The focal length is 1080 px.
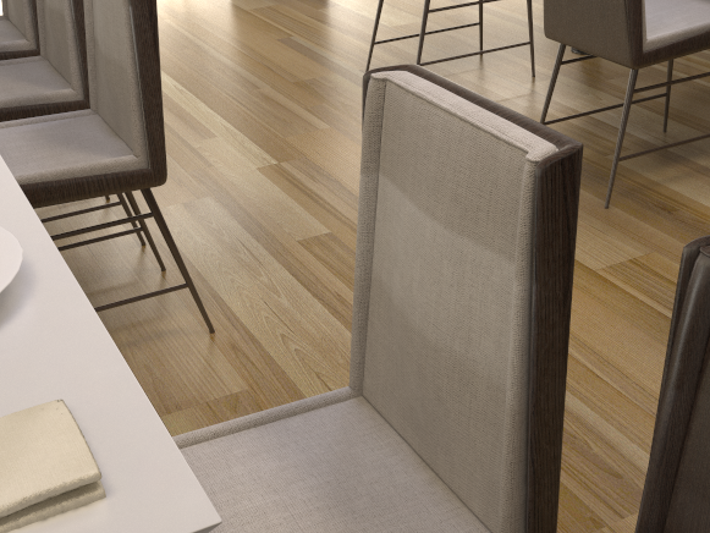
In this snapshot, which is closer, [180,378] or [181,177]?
[180,378]

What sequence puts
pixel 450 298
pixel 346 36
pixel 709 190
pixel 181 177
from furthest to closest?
1. pixel 346 36
2. pixel 181 177
3. pixel 709 190
4. pixel 450 298

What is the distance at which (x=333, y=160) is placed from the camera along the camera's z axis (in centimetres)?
350

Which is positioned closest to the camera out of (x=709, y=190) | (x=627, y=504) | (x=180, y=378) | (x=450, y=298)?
(x=450, y=298)

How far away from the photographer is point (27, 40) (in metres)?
3.23

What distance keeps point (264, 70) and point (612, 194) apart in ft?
6.02

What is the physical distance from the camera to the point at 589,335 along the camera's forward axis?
96.0 inches

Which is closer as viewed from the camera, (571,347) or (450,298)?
(450,298)

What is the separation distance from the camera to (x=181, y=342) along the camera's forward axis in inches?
99.5

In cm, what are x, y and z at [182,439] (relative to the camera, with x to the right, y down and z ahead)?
(-22, 22, 137)

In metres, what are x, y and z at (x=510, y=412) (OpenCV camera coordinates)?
(0.16, 0.15, 1.10)

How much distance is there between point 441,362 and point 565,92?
2.94m

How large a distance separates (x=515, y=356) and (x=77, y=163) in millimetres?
1471

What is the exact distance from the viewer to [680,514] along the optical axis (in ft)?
2.99

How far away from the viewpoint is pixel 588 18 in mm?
2971

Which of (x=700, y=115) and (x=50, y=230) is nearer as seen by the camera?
(x=50, y=230)

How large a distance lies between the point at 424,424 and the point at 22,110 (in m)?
1.77

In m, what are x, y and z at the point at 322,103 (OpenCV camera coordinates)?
(-0.12, -0.61, 4.02)

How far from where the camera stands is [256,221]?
10.2 feet

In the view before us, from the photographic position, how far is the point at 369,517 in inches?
48.7

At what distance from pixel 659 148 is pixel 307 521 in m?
2.14

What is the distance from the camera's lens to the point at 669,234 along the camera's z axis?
9.43ft

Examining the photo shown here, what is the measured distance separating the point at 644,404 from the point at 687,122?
5.59ft
